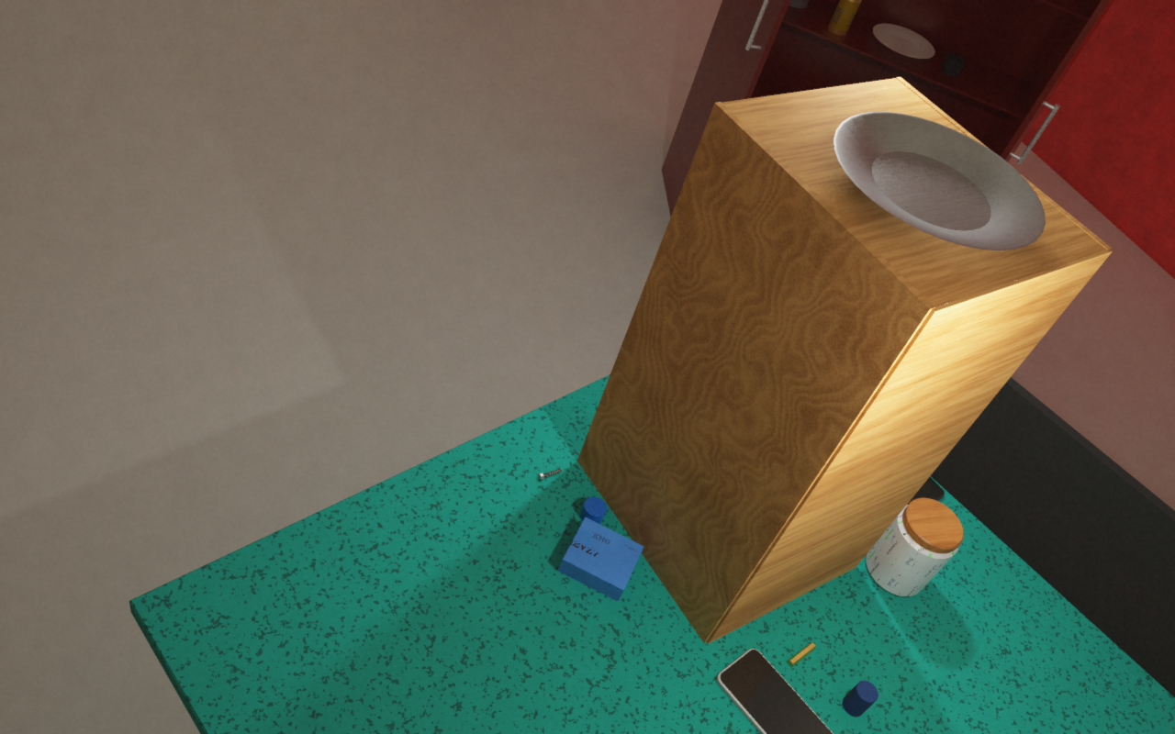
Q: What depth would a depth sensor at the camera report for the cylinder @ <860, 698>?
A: around 3.9 ft
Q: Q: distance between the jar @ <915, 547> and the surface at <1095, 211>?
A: around 9.5 ft
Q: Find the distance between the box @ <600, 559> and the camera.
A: around 4.1 ft
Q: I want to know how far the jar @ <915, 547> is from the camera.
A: around 4.2 ft
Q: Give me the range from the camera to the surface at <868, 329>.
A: around 2.9 ft
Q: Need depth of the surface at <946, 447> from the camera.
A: around 3.8 ft
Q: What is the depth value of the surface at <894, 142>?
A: around 3.3 ft
